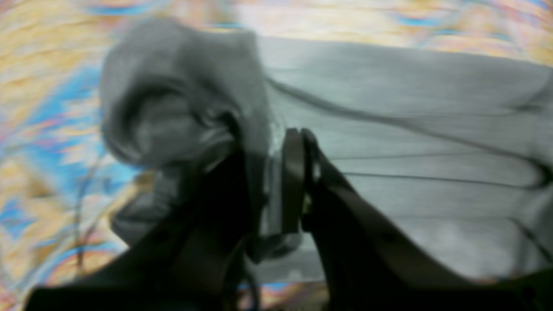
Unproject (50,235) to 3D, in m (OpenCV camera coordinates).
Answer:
(-0.169, 0.060, 0.180)

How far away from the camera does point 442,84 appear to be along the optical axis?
7.57 inches

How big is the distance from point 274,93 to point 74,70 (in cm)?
14.7

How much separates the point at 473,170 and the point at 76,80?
0.306 m

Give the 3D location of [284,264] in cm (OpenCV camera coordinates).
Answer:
(0.6, 7.9, 17.3)

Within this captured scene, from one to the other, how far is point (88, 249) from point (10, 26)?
0.560 feet

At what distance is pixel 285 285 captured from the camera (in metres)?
0.173

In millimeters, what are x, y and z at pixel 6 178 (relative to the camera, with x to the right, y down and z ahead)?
(-197, 16, 177)

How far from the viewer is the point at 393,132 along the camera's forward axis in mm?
184

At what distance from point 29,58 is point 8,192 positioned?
0.325 feet

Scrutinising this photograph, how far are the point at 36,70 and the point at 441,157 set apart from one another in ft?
1.012

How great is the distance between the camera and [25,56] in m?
0.175

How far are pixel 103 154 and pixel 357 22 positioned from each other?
21.6cm

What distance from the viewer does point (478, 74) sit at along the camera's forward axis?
19.3 cm

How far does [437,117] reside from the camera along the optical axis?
0.607 ft

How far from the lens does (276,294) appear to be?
17.2 centimetres

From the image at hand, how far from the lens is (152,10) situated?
180mm

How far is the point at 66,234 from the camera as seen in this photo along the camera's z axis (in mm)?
181
